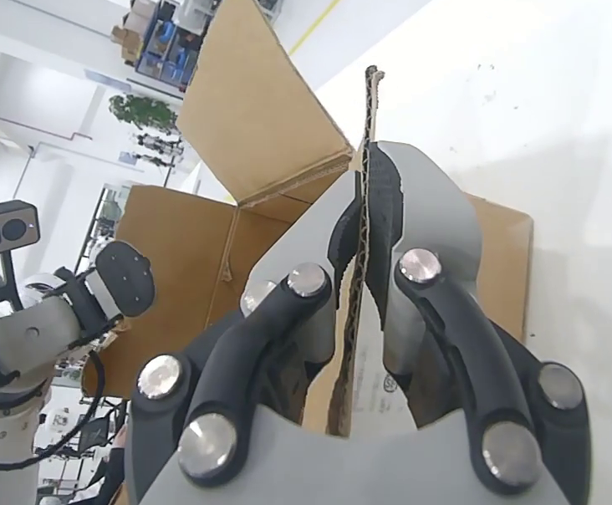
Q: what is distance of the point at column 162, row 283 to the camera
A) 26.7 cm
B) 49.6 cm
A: B
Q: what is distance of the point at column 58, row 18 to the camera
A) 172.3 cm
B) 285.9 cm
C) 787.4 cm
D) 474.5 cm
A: D
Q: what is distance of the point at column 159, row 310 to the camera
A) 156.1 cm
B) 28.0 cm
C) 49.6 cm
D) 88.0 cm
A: C
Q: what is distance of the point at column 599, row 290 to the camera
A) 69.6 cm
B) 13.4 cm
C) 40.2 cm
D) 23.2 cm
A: D
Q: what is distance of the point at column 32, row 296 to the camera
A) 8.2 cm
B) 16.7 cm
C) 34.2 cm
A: C
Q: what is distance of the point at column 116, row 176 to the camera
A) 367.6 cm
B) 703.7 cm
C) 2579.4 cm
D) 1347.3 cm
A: B
